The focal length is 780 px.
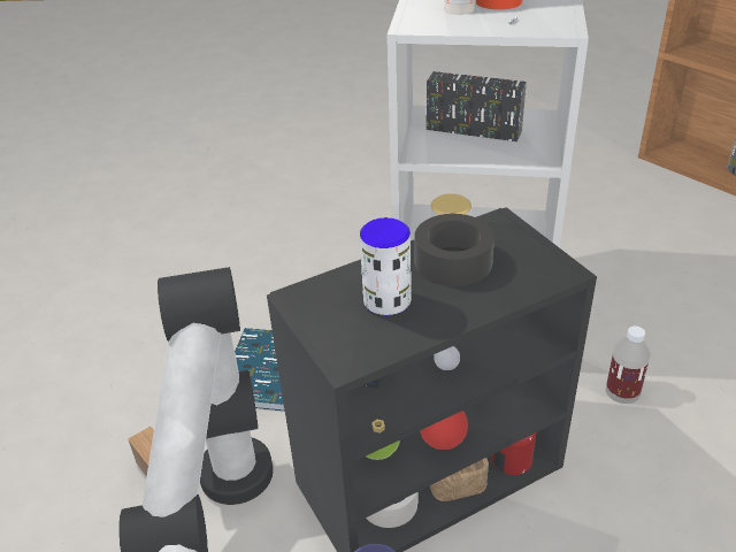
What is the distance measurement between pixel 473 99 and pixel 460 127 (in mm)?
59

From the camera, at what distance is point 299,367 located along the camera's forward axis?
108.4 centimetres

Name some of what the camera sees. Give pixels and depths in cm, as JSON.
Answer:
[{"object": "box", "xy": [475, 106], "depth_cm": 135.3}, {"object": "bulb", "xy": [447, 359], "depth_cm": 115.0}, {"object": "can", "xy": [385, 266], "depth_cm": 101.1}]

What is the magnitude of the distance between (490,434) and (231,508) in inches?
18.19

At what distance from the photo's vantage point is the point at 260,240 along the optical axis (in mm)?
1960

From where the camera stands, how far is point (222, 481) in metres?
1.346

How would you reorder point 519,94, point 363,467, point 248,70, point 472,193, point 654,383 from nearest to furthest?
point 363,467, point 519,94, point 654,383, point 472,193, point 248,70

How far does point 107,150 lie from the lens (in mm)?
2363

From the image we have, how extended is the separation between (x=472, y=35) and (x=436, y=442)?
0.617m

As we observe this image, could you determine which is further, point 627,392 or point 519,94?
point 627,392

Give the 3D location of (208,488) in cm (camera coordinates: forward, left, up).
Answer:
(133.9, 27.2, -36.2)

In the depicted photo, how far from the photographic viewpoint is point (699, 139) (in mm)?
2203

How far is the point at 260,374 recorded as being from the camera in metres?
1.566

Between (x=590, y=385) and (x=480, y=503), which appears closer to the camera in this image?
(x=480, y=503)

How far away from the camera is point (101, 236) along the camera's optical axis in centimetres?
200.5

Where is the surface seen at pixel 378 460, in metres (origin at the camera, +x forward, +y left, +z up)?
(1.221, -0.017, -0.287)

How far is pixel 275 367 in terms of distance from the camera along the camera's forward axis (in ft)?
5.183

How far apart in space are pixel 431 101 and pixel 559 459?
0.662 meters
